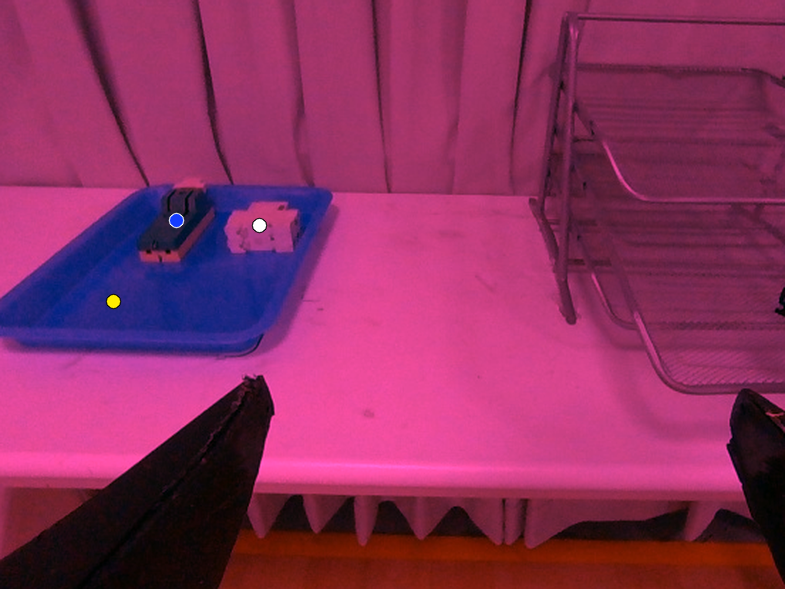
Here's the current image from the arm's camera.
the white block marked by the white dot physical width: 0.08 m
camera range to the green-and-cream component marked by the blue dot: 0.67 m
